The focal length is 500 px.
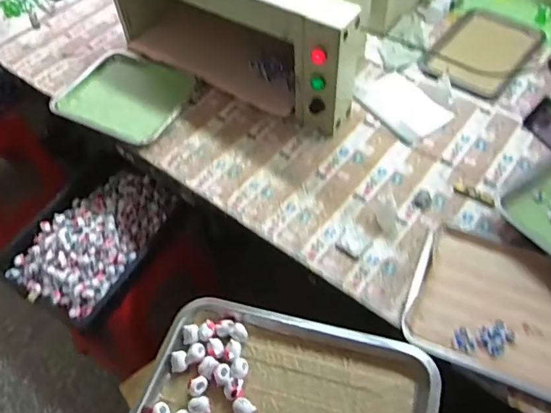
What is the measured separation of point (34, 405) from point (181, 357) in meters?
0.997

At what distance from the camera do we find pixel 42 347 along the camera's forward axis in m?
1.500

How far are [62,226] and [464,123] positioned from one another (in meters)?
0.929

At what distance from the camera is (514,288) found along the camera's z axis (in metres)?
0.833

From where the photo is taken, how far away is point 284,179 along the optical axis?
1004 millimetres

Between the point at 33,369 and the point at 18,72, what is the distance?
848 millimetres

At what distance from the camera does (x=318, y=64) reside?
36.07 inches

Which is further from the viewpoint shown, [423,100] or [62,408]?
[62,408]

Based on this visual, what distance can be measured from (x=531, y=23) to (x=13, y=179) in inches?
69.44

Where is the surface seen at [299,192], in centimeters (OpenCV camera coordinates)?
(4.6, -3.0, 98.0)

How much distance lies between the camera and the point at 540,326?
789mm

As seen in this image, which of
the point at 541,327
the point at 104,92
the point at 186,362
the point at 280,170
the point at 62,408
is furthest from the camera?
the point at 62,408

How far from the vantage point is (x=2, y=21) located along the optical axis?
4.332ft

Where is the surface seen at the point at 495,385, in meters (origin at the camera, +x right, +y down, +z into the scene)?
(0.320, 0.260, 0.741)

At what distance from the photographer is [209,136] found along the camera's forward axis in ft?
3.563

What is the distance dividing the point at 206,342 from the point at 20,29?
44.11 inches

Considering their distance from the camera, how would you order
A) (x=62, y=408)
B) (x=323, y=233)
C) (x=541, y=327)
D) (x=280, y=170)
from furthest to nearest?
(x=62, y=408) > (x=280, y=170) > (x=323, y=233) > (x=541, y=327)

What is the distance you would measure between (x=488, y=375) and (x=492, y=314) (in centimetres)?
11.0

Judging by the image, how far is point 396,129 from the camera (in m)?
1.053

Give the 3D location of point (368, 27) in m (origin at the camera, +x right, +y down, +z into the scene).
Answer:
(0.211, -0.410, 1.119)

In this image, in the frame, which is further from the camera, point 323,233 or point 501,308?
point 323,233

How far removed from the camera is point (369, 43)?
3.868 ft

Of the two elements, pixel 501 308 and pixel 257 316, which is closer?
pixel 257 316
